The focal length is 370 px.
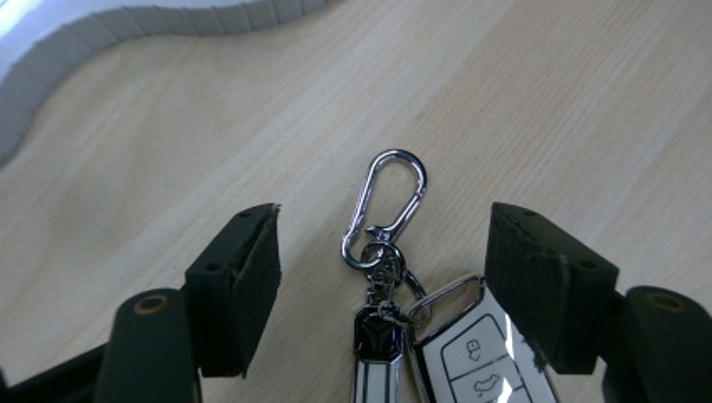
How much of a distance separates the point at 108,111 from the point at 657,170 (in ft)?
0.690

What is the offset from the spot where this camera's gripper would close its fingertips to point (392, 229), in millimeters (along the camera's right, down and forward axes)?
(3, 2, 17)

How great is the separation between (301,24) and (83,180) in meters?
0.100

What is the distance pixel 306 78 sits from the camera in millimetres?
140

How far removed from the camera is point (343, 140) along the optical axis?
137 millimetres

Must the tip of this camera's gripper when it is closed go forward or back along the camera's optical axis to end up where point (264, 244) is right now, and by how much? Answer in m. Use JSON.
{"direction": "back", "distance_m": 0.030}

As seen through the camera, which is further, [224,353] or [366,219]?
[366,219]

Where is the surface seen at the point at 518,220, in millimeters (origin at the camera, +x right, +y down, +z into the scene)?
(38, 4, 85)

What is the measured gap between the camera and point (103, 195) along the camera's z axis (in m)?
0.130

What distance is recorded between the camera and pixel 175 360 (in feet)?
0.171

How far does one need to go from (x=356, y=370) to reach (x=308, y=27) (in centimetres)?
12.7

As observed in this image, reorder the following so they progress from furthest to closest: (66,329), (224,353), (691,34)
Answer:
(691,34) → (66,329) → (224,353)

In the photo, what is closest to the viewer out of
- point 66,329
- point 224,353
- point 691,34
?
point 224,353

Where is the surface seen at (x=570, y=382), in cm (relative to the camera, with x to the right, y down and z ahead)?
(6.8, 5.8, 11.5)

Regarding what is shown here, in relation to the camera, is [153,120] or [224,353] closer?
[224,353]

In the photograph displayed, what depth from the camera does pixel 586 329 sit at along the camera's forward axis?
0.067 m

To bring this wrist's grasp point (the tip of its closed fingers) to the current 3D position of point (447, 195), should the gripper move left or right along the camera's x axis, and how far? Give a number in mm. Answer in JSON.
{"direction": "right", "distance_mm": 24}

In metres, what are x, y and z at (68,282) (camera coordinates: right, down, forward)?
(-0.100, 0.028, 0.125)

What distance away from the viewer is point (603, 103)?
0.470 ft

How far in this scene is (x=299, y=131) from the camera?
137mm

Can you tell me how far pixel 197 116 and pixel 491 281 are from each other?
11.7 cm

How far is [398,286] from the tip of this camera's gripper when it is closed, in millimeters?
26

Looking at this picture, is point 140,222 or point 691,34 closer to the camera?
point 140,222

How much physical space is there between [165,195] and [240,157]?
30 mm

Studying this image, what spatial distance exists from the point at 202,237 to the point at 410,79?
98mm

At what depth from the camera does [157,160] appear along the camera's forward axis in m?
0.133

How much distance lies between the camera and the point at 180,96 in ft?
0.449
